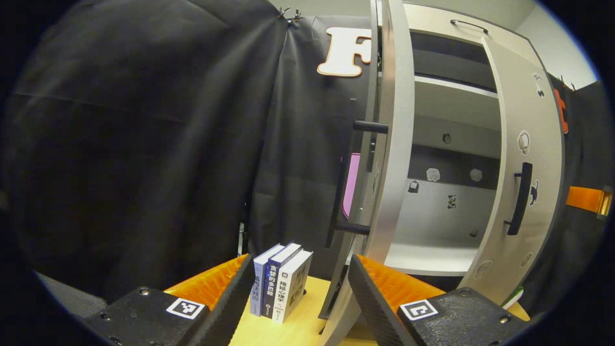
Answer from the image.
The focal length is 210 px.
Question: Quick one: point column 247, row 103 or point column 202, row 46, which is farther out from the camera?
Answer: Of point column 202, row 46 and point column 247, row 103, the one farther from the camera is point column 247, row 103.

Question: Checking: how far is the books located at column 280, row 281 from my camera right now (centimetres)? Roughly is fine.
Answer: Looking through the camera, the books located at column 280, row 281 are about 43 cm away.

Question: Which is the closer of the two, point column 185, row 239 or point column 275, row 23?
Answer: Between point column 185, row 239 and point column 275, row 23, the lens is nearest to point column 185, row 239.

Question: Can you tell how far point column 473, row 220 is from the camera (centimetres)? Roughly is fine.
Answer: By my estimate, point column 473, row 220 is 49 cm from the camera.

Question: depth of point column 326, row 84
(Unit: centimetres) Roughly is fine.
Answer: The camera is separated from point column 326, row 84 by 72 cm.

